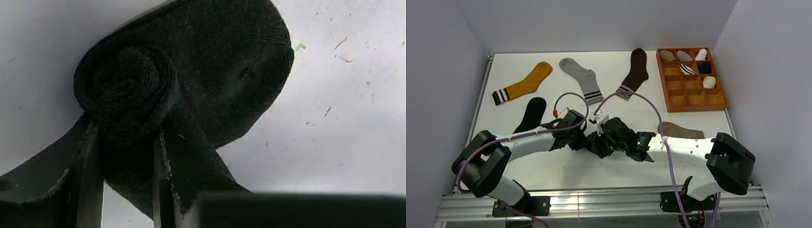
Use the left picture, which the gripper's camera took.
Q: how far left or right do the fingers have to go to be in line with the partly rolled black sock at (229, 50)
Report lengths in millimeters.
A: Right by 38mm.
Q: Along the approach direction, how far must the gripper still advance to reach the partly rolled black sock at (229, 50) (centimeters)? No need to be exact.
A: Roughly 2cm.
